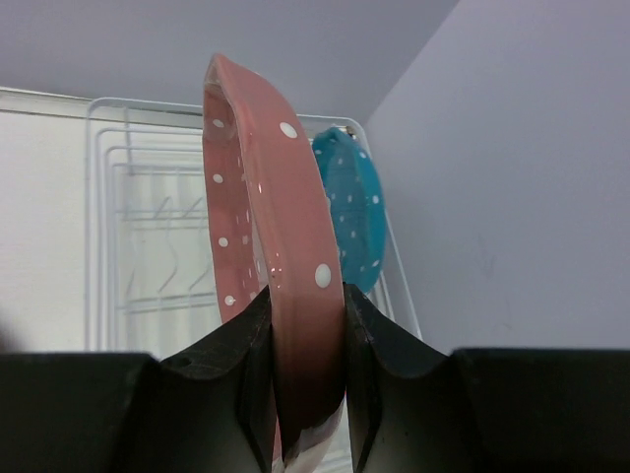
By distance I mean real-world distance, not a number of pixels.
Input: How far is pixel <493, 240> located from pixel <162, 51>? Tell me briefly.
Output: It's about 43 cm.
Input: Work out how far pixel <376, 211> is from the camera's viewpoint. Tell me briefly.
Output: Looks like 35 cm.
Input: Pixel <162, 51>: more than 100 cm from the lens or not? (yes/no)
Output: no
